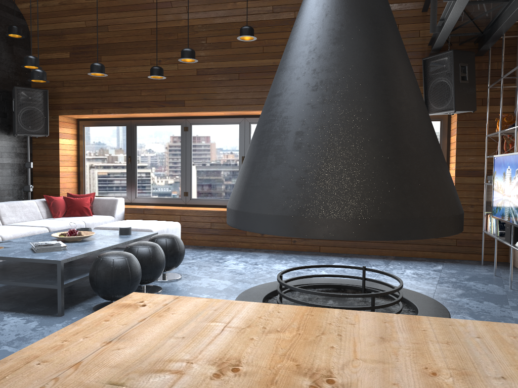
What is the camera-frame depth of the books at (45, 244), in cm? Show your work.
Edge pixels: (31, 245), (63, 243)
Real span across the view ≈ 27.8 cm
Span in pixels = √((63 - 31)² + (245 - 243)²) = 32 px
Focal length ≈ 450 px
Distance = focal length · real span / span in pixels = 450 · 27.8 / 32 = 390.9 cm
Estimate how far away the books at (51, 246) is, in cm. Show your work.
Edge pixels: (32, 247), (66, 245)
Real span across the view ≈ 29.3 cm
Span in pixels = √((66 - 32)² + (247 - 245)²) = 34 px
Distance = focal length · real span / span in pixels = 450 · 29.3 / 34 = 387.8 cm
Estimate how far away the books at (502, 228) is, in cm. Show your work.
Edge pixels: (501, 221), (502, 237)
Real span across the view ≈ 17.3 cm
Span in pixels = √((502 - 501)² + (237 - 221)²) = 16 px
Distance = focal length · real span / span in pixels = 450 · 17.3 / 16 = 486.6 cm
